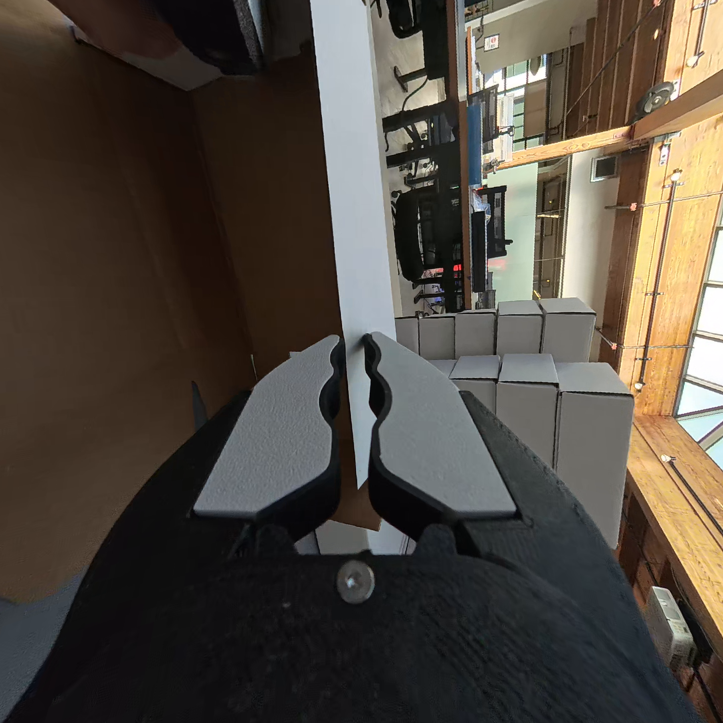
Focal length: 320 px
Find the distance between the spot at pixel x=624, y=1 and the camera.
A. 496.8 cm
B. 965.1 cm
A. 496.8 cm
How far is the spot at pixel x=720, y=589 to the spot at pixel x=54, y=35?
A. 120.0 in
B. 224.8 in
B. 224.8 in
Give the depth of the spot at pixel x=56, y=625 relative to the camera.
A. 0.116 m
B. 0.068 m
A. 0.116 m
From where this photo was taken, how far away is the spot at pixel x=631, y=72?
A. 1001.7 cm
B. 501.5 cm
B. 501.5 cm
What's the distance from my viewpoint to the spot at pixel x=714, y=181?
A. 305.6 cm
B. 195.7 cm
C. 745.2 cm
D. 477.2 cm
D. 477.2 cm
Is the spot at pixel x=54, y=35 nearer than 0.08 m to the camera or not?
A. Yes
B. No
B. No
